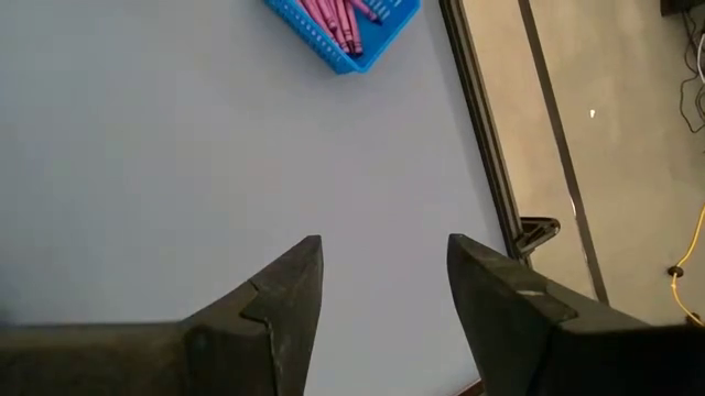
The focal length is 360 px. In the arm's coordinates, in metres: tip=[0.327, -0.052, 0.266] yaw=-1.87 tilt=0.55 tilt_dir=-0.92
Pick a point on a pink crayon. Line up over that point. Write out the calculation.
Pink crayon: pixel (356, 39)
Where the gripper would land: (273, 233)
Error right in the image ≈ 0.082 m
Error up in the image ≈ 0.213 m
Image right, in the arm's axes = (cos(yaw), sin(yaw)) = (cos(-1.87), sin(-1.87)) = (-0.295, -0.956)
Image up, in the arm's axes = (-sin(yaw), cos(yaw)) = (0.956, -0.295)
Move = error right × image right + error up × image up = 0.082 × (-0.295, -0.956) + 0.213 × (0.956, -0.295) = (0.179, -0.141) m
Goal = tip + move = (0.327, -0.052) + (0.179, -0.141) = (0.506, -0.193) m
Distance to move = √(0.179² + (-0.141)²) = 0.228 m
Lined up already (within 0.02 m)? 0.228 ≥ 0.02, so no
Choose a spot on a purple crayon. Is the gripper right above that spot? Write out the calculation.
Purple crayon: pixel (376, 17)
Where the gripper would land: (273, 233)
Error right in the image ≈ 0.108 m
Error up in the image ≈ 0.247 m
Image right, in the arm's axes = (cos(yaw), sin(yaw)) = (cos(-1.87), sin(-1.87)) = (-0.295, -0.956)
Image up, in the arm's axes = (-sin(yaw), cos(yaw)) = (0.956, -0.295)
Move = error right × image right + error up × image up = 0.108 × (-0.295, -0.956) + 0.247 × (0.956, -0.295) = (0.204, -0.176) m
Goal = tip + move = (0.327, -0.052) + (0.204, -0.176) = (0.531, -0.228) m
Distance to move = √(0.204² + (-0.176)²) = 0.269 m
Lined up (within 0.02 m)? 0.269 ≥ 0.02, so no
